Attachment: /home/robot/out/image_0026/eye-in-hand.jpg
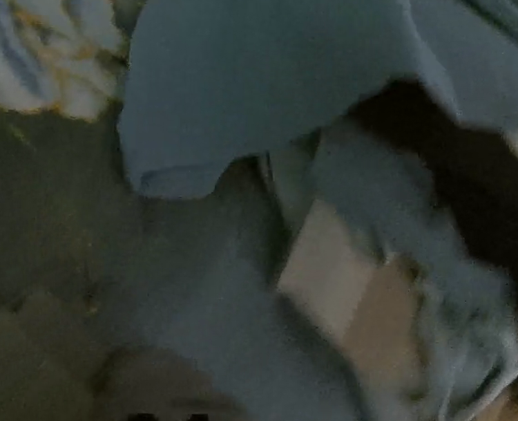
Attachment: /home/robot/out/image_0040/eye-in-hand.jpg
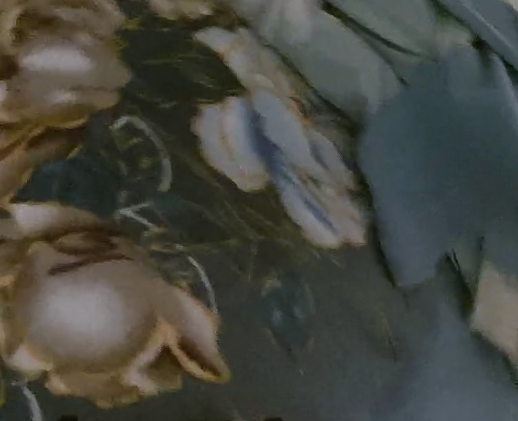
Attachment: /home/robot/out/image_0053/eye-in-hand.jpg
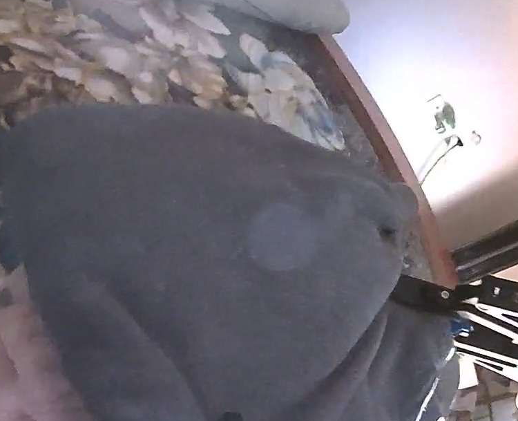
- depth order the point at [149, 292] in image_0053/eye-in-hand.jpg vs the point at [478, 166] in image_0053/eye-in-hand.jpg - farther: the point at [478, 166] in image_0053/eye-in-hand.jpg
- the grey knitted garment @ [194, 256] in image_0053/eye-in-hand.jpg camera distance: 13.7 centimetres
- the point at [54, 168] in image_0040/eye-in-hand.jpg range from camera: 18.8 centimetres
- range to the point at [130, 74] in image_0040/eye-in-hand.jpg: 24.6 centimetres
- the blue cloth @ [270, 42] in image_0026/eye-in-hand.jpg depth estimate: 17.8 centimetres
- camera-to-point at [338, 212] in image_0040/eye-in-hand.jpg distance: 29.6 centimetres
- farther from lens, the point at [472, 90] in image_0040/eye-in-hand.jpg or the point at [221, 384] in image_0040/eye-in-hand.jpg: the point at [472, 90] in image_0040/eye-in-hand.jpg
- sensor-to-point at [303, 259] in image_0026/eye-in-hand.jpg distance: 24.3 centimetres
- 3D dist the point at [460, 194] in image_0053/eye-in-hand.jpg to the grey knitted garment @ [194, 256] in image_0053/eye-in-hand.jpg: 170.7 centimetres
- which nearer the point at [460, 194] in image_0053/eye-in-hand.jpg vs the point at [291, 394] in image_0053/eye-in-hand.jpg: the point at [291, 394] in image_0053/eye-in-hand.jpg
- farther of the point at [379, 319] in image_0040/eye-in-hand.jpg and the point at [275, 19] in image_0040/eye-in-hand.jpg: the point at [275, 19] in image_0040/eye-in-hand.jpg
